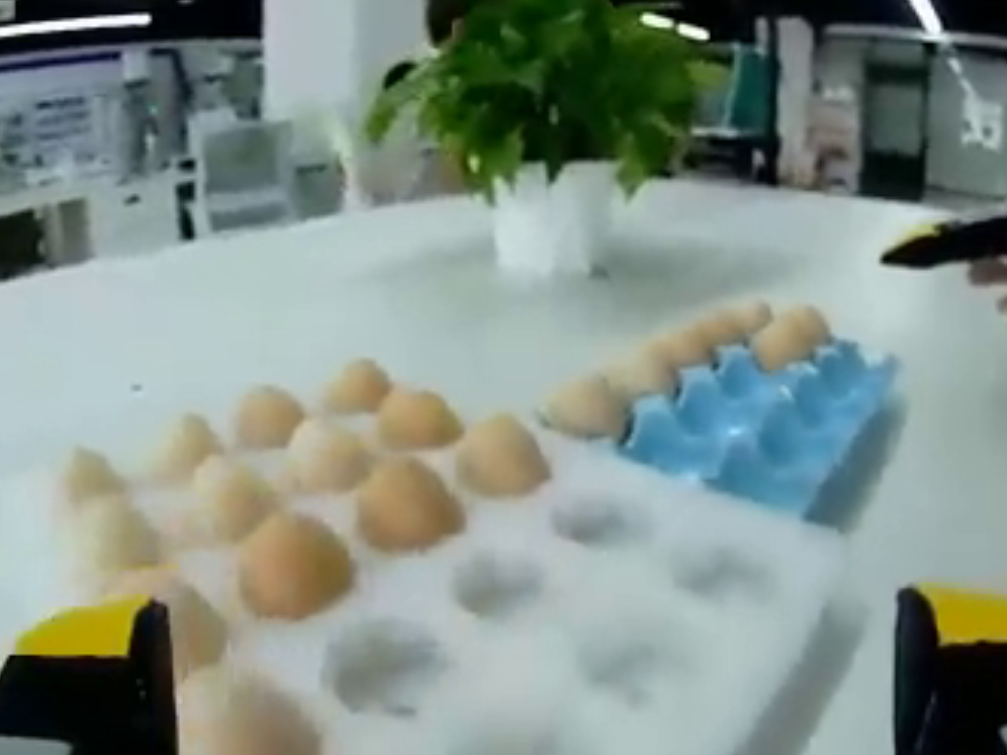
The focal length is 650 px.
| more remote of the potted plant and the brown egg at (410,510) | the potted plant |
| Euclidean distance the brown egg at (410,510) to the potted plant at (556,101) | 18.8 in |
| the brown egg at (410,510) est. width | 1.5 in |
